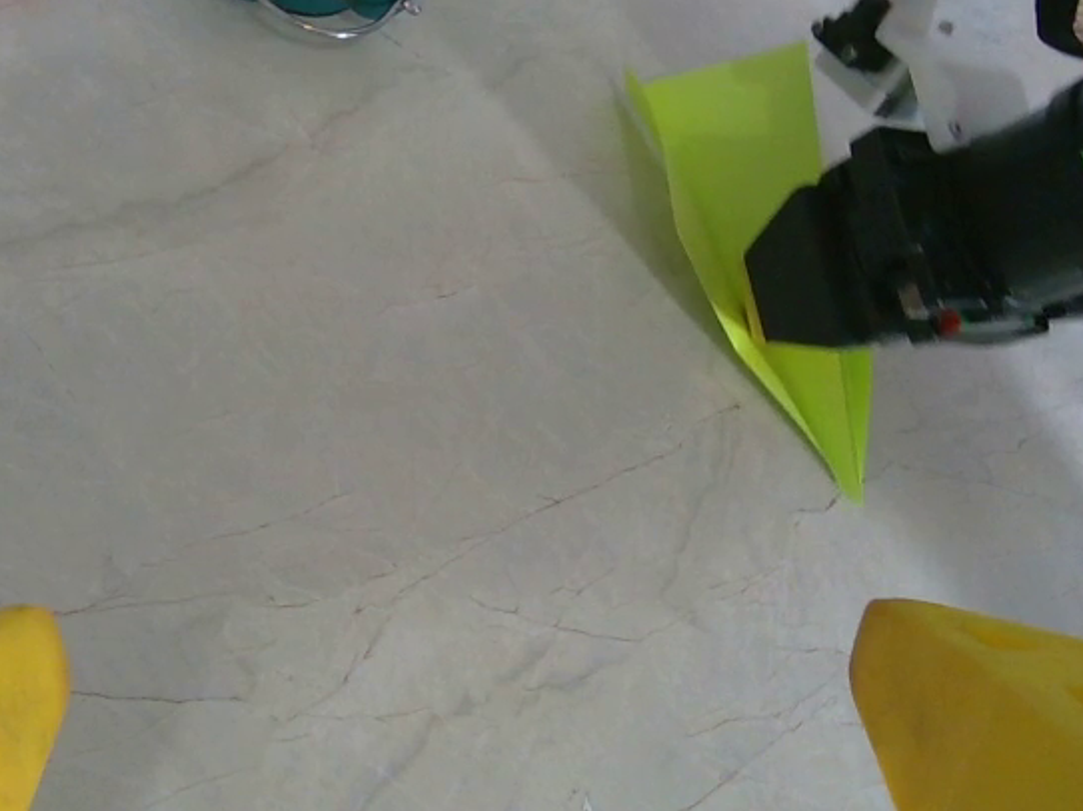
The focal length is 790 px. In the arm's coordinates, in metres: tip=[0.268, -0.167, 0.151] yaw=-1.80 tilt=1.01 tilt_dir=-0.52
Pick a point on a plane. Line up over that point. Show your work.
Plane: pixel (752, 148)
Going straight down, the gripper lands at: (243, 713)
Offset right in the picture ≈ 0.189 m
Offset up in the picture ≈ 0.227 m
Picture right, in the arm's axes = (cos(yaw), sin(yaw)) = (cos(-1.80), sin(-1.80)) = (-0.227, -0.974)
Picture up, in the arm's axes = (-sin(yaw), cos(yaw)) = (0.974, -0.227)
Move = offset right × picture right + offset up × picture up = 0.189 × (-0.227, -0.974) + 0.227 × (0.974, -0.227) = (0.178, -0.236) m
Goal = tip + move = (0.268, -0.167) + (0.178, -0.236) = (0.446, -0.403) m
Distance to move = √(0.178² + (-0.236)²) = 0.296 m
Already lined up (within 0.02 m)? 0.296 ≥ 0.02, so no
